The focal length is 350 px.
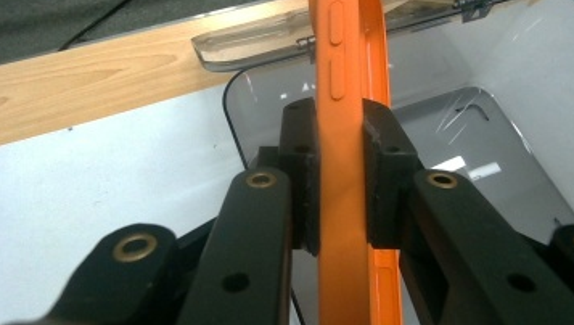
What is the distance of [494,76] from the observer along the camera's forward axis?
0.30 m

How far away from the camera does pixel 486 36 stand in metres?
0.31

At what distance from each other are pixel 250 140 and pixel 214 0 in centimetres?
106.7

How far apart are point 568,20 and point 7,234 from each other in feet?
1.29

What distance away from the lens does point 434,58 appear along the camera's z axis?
0.31 meters

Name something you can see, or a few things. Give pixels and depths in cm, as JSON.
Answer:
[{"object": "orange phone case", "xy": [341, 71], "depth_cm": 9.8}, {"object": "box", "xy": [533, 111], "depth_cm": 28.5}]

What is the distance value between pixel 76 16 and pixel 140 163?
44.09 inches

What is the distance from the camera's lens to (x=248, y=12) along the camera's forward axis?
1.142ft

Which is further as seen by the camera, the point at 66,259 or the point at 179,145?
the point at 179,145

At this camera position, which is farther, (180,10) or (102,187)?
(180,10)

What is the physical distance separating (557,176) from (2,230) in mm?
403

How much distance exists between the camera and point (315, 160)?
8.6 centimetres

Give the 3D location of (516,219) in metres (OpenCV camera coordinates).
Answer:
(0.170, 0.042, 0.246)

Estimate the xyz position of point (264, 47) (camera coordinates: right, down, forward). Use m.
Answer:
(-0.019, -0.097, 0.294)

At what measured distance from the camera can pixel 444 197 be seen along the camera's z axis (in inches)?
2.79

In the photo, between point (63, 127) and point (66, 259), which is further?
point (63, 127)

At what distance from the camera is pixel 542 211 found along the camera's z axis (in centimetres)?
24.8

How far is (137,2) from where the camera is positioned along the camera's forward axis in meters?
1.15
